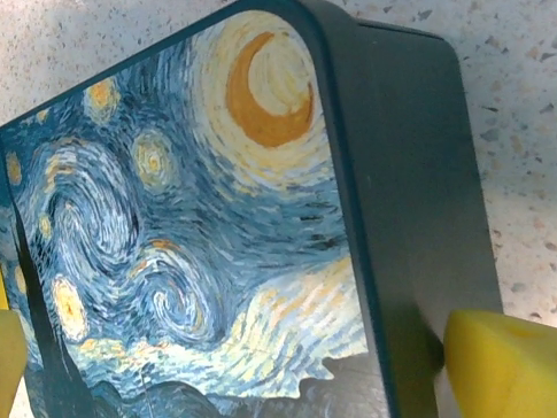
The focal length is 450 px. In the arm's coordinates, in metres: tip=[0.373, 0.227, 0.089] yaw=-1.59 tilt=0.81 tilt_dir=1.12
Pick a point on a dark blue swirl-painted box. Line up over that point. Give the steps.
Dark blue swirl-painted box: at (239, 221)
Spot straight below the gripper: (237, 328)
Offset right in the picture: about 0.002 m
Offset up in the picture: about 0.023 m
Picture right, in the arm's axes = (cos(yaw), sin(yaw)) = (cos(-1.59), sin(-1.59)) = (-0.019, -1.000)
Picture up, in the arm's axes = (-sin(yaw), cos(yaw)) = (1.000, -0.019)
Move = offset right * picture right + offset up * picture up = 0.002 * (-0.019, -1.000) + 0.023 * (1.000, -0.019) = (0.023, -0.002) m
Goal = tip + move = (0.373, 0.227) + (0.023, -0.002) = (0.396, 0.225) m
Length of the move = sqrt(0.023^2 + (-0.002)^2) = 0.023 m
Lined up already (within 0.02 m)? 0.023 >= 0.02, so no
